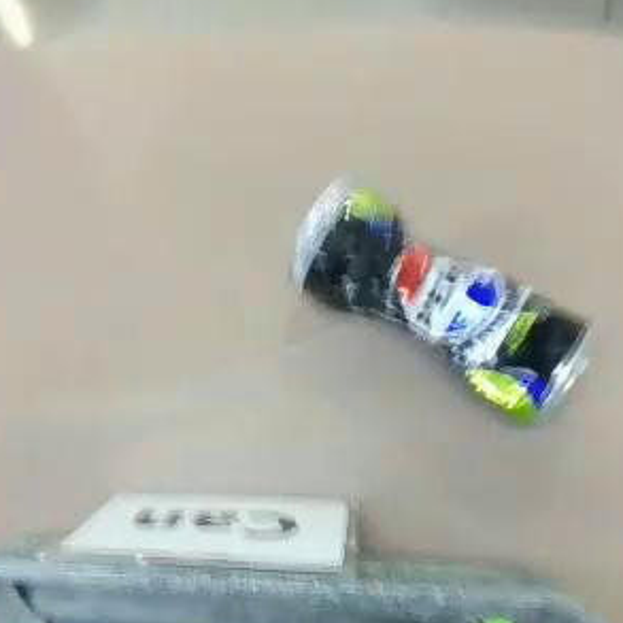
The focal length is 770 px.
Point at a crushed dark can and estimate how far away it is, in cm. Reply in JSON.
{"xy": [515, 345], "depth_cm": 29.7}
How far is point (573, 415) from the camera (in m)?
0.337
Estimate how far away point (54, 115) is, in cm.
39.9
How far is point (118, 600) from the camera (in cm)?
34.5
